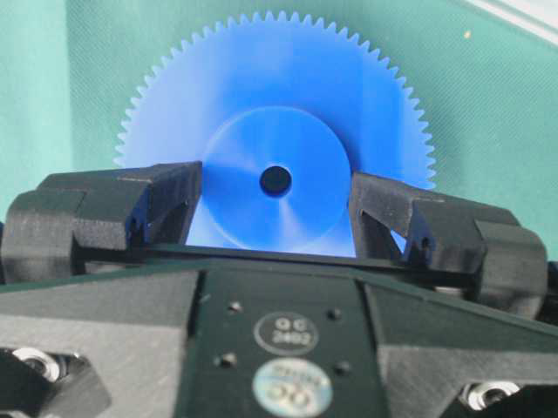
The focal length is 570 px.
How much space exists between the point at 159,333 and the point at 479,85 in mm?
162

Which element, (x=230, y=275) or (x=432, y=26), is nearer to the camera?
(x=230, y=275)

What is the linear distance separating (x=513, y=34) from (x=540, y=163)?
4.8 centimetres

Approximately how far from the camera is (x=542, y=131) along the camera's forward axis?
206 millimetres

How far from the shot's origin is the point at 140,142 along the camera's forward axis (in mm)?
189

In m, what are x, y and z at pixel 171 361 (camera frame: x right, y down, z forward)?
(-0.016, 0.022, 0.086)

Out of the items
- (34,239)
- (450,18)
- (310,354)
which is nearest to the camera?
(310,354)

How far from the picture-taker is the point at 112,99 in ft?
0.700

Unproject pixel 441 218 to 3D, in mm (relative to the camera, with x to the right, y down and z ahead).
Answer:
(38, 0, 129)

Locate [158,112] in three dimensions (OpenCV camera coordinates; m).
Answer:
(-0.039, -0.035, 0.187)

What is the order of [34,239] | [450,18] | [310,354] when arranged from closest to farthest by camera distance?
1. [310,354]
2. [34,239]
3. [450,18]

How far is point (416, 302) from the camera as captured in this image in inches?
3.85

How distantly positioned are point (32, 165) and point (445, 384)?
18.8cm

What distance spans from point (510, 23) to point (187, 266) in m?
0.155

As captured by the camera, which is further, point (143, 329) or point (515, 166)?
point (515, 166)

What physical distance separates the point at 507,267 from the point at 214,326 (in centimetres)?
6.6

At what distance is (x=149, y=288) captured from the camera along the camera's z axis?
9.6 cm

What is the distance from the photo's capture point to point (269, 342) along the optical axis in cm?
8.3

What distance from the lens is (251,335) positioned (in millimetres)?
85

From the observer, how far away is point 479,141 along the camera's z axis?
20.9 cm

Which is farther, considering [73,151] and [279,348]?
[73,151]

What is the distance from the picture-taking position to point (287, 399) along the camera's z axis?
7.4 cm
